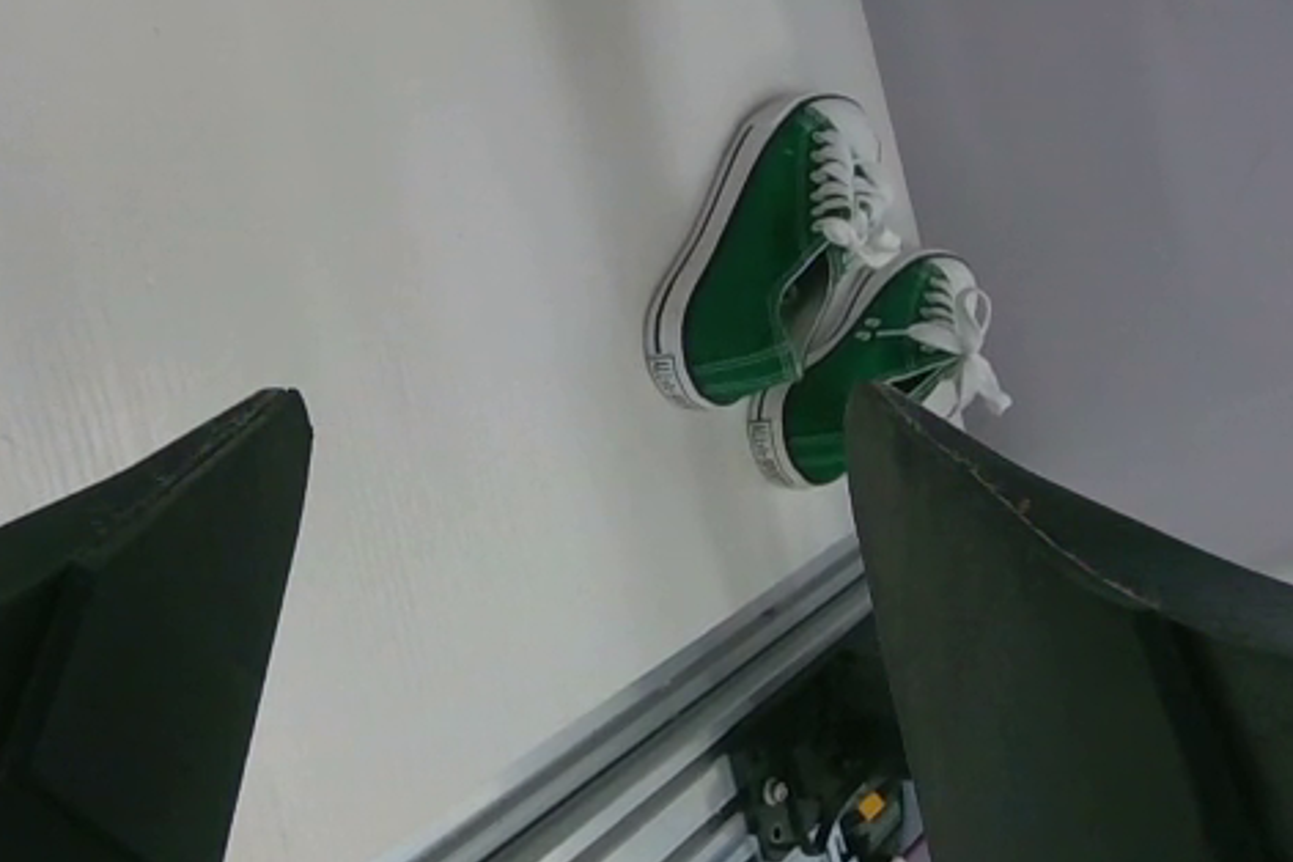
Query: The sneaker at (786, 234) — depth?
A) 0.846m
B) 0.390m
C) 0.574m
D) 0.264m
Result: C
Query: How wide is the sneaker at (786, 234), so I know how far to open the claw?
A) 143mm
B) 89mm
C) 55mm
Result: B
